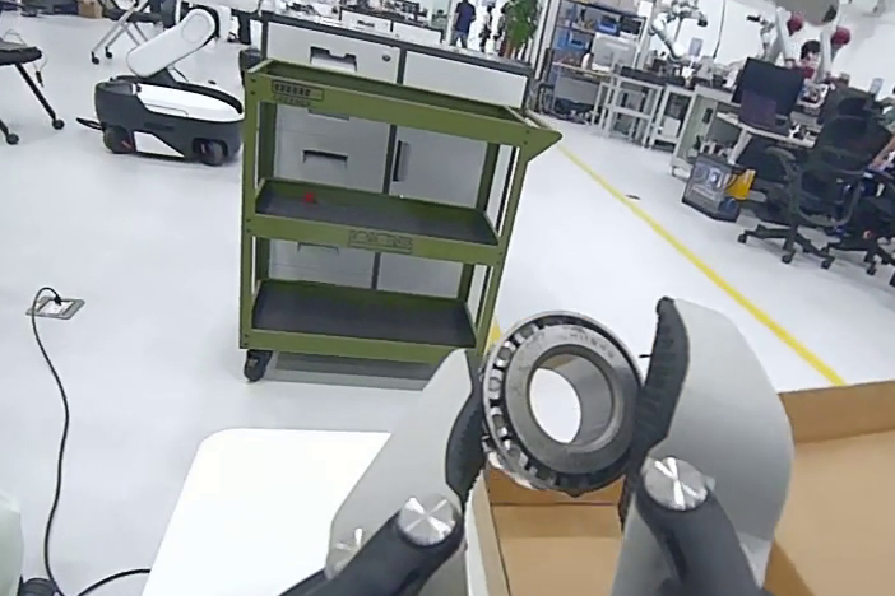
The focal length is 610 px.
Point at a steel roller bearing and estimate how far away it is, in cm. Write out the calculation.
Position in the image: (576, 348)
Edge pixels: (546, 488), (570, 315)
Size in pixels = sqrt((570 - 546)^2 + (488 - 315)^2) = 175 px
True size: about 3.4 cm
Depth = focal length * true size / size in pixels = 610 * 3.4 / 175 = 11.9 cm
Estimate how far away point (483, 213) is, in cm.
172.7
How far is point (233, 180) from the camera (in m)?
2.883
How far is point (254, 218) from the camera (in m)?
1.402
